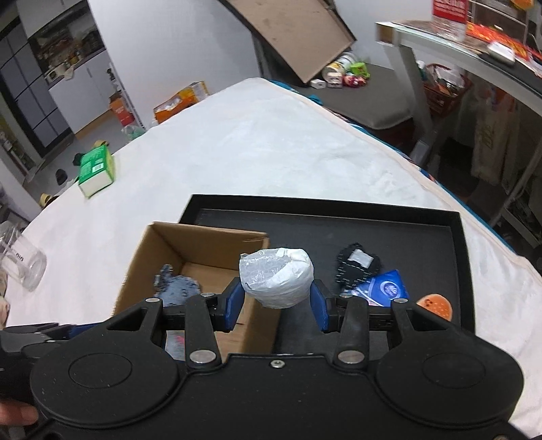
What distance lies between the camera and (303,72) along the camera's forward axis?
2.202 feet

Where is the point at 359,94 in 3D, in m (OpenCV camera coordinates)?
(0.237, -0.372, 0.635)

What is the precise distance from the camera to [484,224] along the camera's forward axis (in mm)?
305

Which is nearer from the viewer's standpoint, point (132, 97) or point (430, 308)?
point (430, 308)

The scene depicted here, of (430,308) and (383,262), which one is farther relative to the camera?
(383,262)

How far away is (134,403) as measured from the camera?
3.5 cm

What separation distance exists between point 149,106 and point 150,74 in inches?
8.57

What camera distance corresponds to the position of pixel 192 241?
0.932ft

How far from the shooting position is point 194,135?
0.576 m

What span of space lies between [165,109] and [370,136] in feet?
3.893

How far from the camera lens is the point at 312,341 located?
0.876 ft

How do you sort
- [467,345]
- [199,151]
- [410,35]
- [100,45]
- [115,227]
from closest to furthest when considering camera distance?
[467,345] → [410,35] → [115,227] → [199,151] → [100,45]

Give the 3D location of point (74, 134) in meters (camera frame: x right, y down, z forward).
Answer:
(-2.397, -1.043, 2.100)

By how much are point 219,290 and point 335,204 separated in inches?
7.62

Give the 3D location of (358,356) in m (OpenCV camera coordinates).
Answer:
(0.021, 0.034, 0.055)

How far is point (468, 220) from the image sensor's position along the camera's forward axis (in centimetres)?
30.7

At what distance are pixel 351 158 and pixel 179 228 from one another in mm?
309

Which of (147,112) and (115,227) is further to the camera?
(147,112)

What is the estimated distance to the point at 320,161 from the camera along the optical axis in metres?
0.431

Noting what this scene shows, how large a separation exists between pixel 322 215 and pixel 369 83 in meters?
0.587

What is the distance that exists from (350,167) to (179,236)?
11.54 inches

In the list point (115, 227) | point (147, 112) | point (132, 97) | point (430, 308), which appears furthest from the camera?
point (147, 112)

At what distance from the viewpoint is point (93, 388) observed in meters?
0.035
